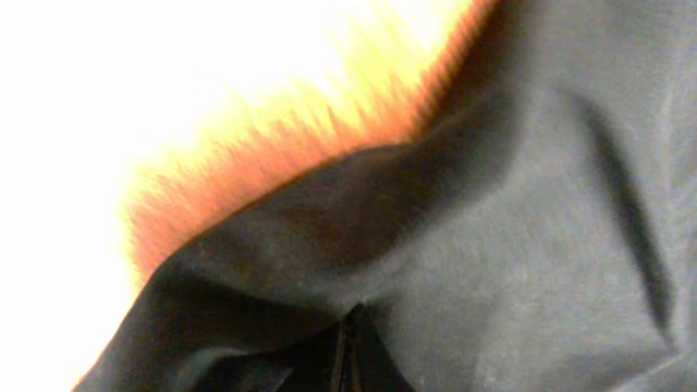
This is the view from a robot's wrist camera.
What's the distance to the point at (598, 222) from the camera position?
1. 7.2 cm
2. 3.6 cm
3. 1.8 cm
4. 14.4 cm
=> 4
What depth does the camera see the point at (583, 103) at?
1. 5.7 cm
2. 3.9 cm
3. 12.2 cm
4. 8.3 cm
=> 3
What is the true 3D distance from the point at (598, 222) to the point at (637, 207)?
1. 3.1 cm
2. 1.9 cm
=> 2
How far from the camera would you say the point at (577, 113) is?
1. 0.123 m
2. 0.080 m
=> 1
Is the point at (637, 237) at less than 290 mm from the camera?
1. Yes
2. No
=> 1
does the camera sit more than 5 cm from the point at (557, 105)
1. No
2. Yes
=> 2
